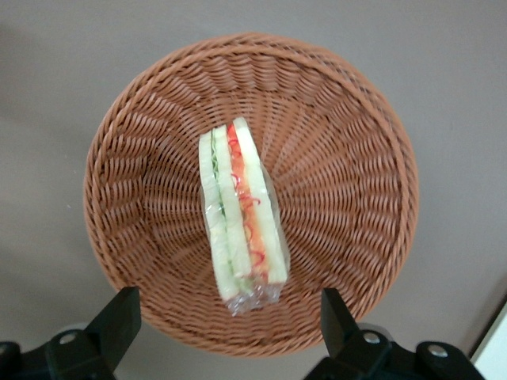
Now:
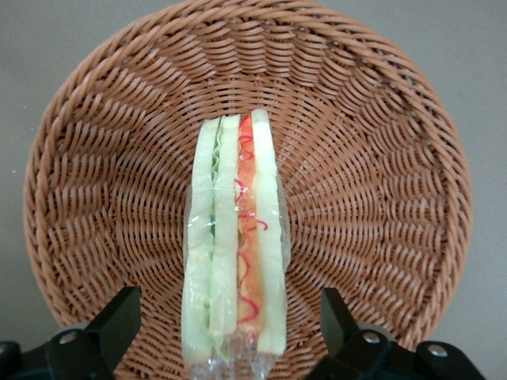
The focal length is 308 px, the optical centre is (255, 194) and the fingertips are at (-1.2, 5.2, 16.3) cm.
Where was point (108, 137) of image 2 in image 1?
[132, 164]
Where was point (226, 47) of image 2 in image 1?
[203, 78]
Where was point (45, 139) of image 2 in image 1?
[92, 176]
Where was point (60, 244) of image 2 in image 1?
[118, 250]
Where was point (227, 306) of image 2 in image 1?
[242, 257]
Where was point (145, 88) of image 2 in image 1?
[151, 122]
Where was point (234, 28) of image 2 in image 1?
[206, 65]
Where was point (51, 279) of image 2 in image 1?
[118, 276]
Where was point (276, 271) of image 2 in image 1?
[272, 229]
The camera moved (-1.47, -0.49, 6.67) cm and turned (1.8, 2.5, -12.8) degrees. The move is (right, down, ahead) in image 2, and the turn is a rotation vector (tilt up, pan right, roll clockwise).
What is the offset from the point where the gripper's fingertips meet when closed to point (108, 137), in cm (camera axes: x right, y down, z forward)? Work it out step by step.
Same point in image 1: (132, 164)
Lens distortion: small
With the camera's turn undone = (132, 164) rotated by (-1.8, -2.5, 12.8) degrees = (126, 145)
Parallax in x = 126 − 108 = 18 px
Pixels from centre = 126 − 255 = -129 px
Depth = (focal length × move right − pixels from centre × move ahead) ÷ parallax = (308 × (-1.47) − (-129) × 6.67) ÷ 18 = (-452.76 − (-860.43)) ÷ 18 = 407.67 ÷ 18 = 22.6 cm
Right of the camera = (x − centre x) × depth ÷ focal length = (108 − 255) × 22.6 ÷ 308 = -10.8 cm
Down from the camera = (y − centre y) × depth ÷ focal length = (137 − 194) × 22.6 ÷ 308 = -4.2 cm
Offset = (right, down, depth) − fingertips = (-10.8, -4.2, 22.6) − (-1.2, 5.2, 16.3) = (-9.6, -9.4, 6.3) cm
Would the fingertips close on that exact spot? no
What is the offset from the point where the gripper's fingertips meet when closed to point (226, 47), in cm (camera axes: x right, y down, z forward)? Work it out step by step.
Same point in image 1: (203, 78)
Lens distortion: small
With the camera's turn undone = (203, 78) rotated by (-1.8, -2.5, 12.8) degrees = (216, 78)
Parallax in y = 78 − 47 = 31 px
Pixels from centre = 78 − 194 = -116 px
Depth = (focal length × move down − pixels from centre × move ahead) ÷ parallax = (308 × (-0.49) − (-116) × 6.67) ÷ 31 = (-150.92 − (-773.72)) ÷ 31 = 622.8 ÷ 31 = 20.1 cm
Right of the camera = (x − centre x) × depth ÷ focal length = (226 − 255) × 20.1 ÷ 308 = -1.9 cm
Down from the camera = (y − centre y) × depth ÷ focal length = (47 − 194) × 20.1 ÷ 308 = -9.6 cm
Offset = (right, down, depth) − fingertips = (-1.9, -9.6, 20.1) − (-1.2, 5.2, 16.3) = (-0.7, -14.8, 3.8) cm
Would the fingertips close on that exact spot? no
